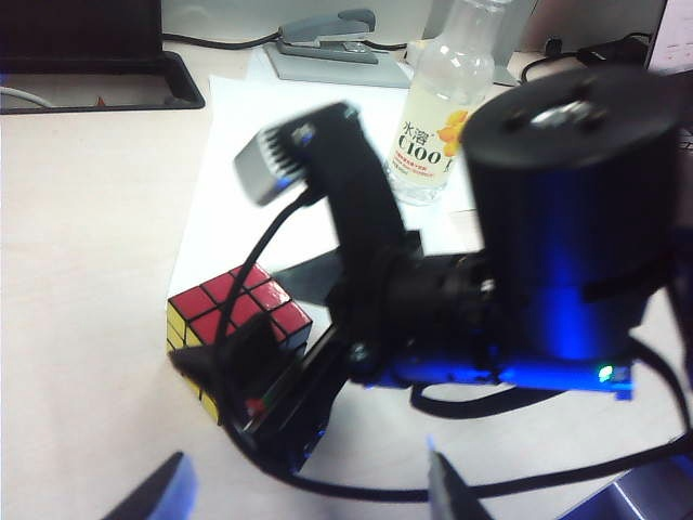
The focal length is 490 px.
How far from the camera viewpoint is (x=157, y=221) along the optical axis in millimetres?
379

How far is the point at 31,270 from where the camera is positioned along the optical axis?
0.322 m

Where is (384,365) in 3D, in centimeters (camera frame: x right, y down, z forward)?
(1.3, 4.5, 21.3)

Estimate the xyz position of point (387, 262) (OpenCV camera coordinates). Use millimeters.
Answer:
(13, 1, 212)

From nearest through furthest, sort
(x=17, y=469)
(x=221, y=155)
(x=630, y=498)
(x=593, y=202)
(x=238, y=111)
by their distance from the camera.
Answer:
(x=593, y=202) < (x=17, y=469) < (x=630, y=498) < (x=221, y=155) < (x=238, y=111)

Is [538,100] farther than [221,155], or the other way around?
[221,155]

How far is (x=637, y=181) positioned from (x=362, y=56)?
581 mm

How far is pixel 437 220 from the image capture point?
1.540ft

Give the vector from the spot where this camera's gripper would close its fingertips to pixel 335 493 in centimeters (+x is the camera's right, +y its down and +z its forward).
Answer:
(-0.2, 9.1, 17.9)

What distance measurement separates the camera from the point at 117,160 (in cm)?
41.4

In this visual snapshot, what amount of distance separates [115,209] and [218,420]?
193 mm

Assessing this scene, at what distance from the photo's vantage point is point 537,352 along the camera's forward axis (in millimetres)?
184

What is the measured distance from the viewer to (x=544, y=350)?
18.1 cm

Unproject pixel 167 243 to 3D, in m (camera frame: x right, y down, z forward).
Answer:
(-0.140, -0.013, 0.367)

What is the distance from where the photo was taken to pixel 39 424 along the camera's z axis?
0.260 meters

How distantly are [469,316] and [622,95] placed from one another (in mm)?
92

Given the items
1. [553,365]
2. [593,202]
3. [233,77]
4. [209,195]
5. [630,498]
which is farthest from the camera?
[233,77]

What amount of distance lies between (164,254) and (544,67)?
2.441ft

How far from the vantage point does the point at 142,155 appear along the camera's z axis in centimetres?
42.6

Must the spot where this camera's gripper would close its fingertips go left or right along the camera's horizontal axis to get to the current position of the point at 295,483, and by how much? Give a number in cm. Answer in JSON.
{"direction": "left", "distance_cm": 2.4}

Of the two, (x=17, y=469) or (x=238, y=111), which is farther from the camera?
(x=238, y=111)

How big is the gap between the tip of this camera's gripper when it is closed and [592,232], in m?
0.103

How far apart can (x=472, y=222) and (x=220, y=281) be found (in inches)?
11.17

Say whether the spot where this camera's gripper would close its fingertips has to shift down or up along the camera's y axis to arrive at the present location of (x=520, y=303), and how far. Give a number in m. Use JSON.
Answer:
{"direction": "up", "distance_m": 0.023}

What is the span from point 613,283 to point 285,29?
56.5cm

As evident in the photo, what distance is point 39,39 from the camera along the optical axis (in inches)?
18.95

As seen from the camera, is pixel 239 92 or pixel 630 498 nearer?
pixel 630 498
